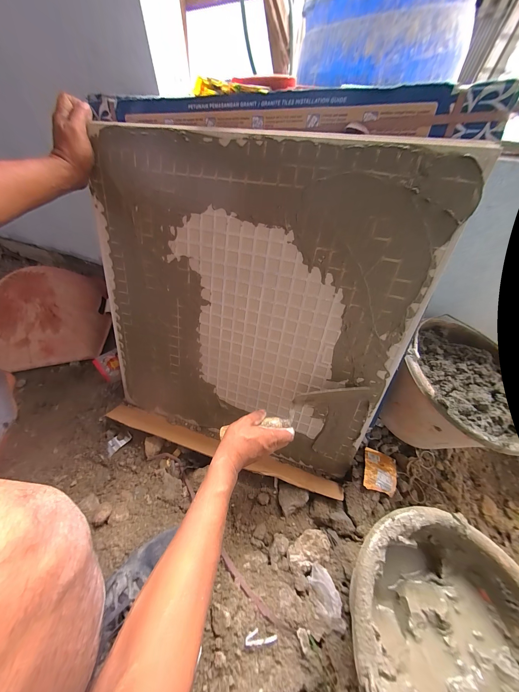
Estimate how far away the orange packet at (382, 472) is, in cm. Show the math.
Opposite edges: (365, 447), (391, 497)
Physical size ≈ 12.3 cm
Apparent size = sqrt((391 - 365)^2 + (497 - 447)^2) = 56 px
Focal length ≈ 230 px
Distance = focal length * physical size / apparent size = 230 * 12.3 / 56 = 50.5 cm
